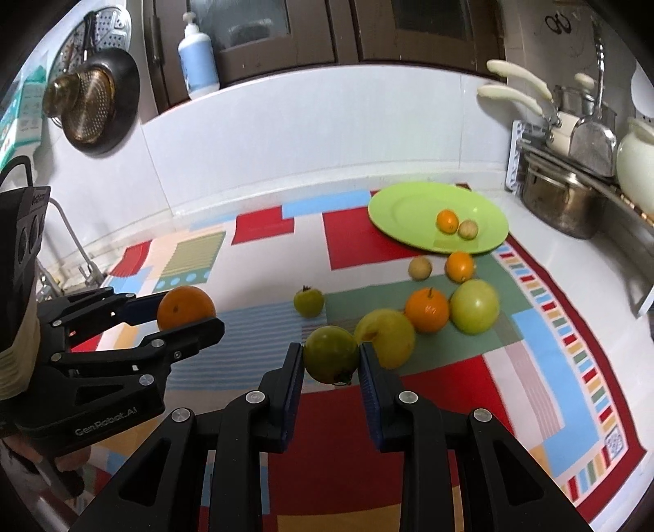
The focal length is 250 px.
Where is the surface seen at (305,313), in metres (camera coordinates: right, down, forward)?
(-0.025, 0.031, 0.243)

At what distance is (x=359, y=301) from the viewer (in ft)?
0.853

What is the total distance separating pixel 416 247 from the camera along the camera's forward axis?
0.314m

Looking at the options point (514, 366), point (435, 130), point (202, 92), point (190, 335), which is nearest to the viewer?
point (190, 335)

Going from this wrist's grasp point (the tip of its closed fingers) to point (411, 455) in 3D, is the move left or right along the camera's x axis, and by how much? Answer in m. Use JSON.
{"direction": "right", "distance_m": 0.020}

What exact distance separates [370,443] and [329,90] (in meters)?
0.462

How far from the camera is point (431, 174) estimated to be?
423mm

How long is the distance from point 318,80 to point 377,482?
49.9 cm

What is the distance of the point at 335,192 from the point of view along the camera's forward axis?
1.428ft

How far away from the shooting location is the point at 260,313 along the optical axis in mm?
264

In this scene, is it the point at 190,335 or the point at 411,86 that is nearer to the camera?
the point at 190,335

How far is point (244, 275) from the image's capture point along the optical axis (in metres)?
0.317

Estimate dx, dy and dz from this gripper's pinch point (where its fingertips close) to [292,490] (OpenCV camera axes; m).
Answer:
(-0.028, 0.110, 0.001)

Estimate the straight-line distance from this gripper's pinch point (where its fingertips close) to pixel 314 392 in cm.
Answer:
8.2

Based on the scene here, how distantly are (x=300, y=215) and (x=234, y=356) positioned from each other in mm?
269

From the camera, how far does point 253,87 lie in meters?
0.305

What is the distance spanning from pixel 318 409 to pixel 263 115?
42.2cm

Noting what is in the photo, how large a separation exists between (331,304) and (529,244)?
0.317 metres

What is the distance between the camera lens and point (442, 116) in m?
0.360

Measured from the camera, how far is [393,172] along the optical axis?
422 mm

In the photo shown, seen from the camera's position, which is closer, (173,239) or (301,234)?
(301,234)

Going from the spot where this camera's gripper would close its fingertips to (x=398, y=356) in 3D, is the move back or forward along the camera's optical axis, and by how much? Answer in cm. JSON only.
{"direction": "forward", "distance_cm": 4.4}

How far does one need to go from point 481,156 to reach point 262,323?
519 mm

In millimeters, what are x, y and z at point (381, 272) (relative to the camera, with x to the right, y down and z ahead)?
(59, -10, 289)

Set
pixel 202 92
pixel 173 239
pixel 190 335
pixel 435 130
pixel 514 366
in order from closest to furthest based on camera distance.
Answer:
pixel 190 335
pixel 514 366
pixel 202 92
pixel 435 130
pixel 173 239

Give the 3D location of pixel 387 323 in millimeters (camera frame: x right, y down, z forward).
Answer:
(41, 30, 176)

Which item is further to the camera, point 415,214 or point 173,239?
point 173,239
